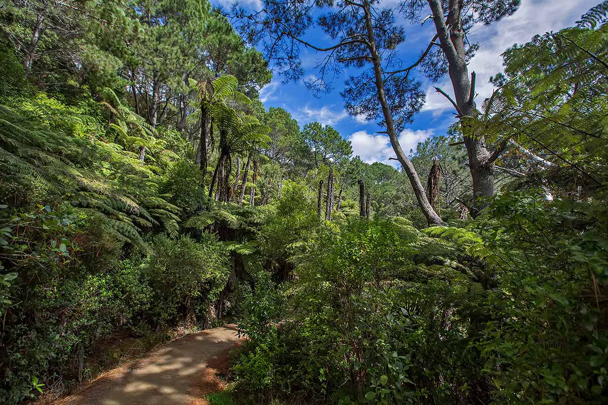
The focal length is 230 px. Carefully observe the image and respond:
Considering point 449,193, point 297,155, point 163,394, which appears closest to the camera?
point 163,394

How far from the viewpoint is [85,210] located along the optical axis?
11.9 ft

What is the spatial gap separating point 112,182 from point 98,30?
7373mm

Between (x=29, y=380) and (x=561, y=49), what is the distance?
6.36 metres

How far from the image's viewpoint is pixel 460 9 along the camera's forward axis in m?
4.46

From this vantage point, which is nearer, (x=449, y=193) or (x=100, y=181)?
(x=100, y=181)

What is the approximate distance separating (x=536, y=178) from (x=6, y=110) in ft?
24.1

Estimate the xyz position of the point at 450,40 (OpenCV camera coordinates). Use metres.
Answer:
(2.61, -2.88, 4.09)

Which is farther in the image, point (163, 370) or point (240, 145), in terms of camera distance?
point (240, 145)

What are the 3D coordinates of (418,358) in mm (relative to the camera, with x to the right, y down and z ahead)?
(1058, 1436, 2123)

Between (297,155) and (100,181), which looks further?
(297,155)

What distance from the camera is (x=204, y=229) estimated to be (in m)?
7.51

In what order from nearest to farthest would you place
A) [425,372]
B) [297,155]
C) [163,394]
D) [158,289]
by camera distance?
[425,372]
[163,394]
[158,289]
[297,155]

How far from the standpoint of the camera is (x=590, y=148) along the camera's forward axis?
1.48 meters

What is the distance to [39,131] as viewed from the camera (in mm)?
4023

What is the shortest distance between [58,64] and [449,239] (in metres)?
15.7

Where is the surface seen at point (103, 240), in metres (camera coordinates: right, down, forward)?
(-3.13, 0.60, 3.58)

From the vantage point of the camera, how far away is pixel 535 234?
1.39m

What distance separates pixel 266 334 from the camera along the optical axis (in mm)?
3609

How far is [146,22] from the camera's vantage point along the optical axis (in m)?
12.2

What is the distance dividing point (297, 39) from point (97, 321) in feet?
22.2

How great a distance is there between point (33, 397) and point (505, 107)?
607cm

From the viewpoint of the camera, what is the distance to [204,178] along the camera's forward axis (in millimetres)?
7172
